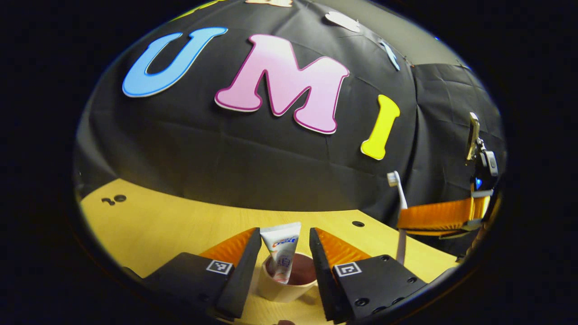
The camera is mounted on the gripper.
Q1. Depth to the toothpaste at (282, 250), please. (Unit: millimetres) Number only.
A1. 120

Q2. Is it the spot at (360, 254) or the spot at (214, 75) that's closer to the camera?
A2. spot at (360, 254)

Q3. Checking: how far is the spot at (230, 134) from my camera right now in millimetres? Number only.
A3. 352

